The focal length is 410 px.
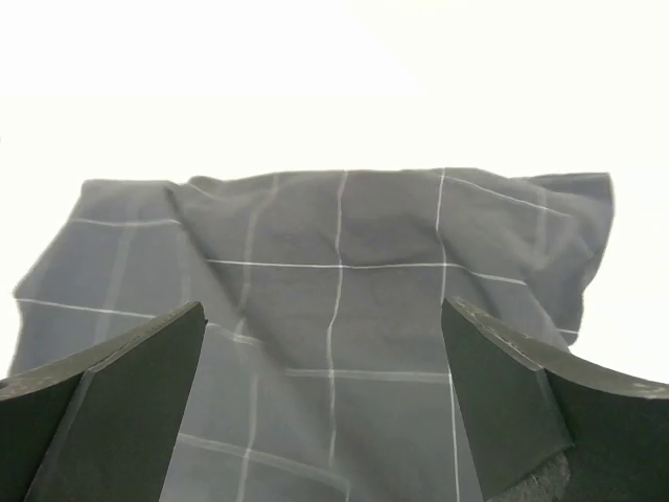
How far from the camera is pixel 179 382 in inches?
4.90

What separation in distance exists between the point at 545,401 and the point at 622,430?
20 mm

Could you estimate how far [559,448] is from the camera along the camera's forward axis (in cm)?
7.0

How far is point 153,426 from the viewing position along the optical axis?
10.7 cm

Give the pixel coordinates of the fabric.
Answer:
[335,263]

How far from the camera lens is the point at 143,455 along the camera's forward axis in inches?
3.99

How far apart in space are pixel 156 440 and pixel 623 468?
0.104 m

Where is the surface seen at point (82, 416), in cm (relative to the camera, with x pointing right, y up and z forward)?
(-4.8, -3.1, 7.7)

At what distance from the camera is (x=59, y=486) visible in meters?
0.072

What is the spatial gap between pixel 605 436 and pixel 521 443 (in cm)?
3.0

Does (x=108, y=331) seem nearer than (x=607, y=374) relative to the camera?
No

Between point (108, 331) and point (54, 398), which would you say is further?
point (108, 331)

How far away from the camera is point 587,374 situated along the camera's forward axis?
0.076 meters

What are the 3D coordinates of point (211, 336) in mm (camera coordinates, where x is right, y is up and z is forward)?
(-110, -72, 363)

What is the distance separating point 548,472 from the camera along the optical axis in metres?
0.074

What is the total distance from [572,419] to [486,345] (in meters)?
0.037

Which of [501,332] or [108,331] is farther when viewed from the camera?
[108,331]

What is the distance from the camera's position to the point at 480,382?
0.356ft
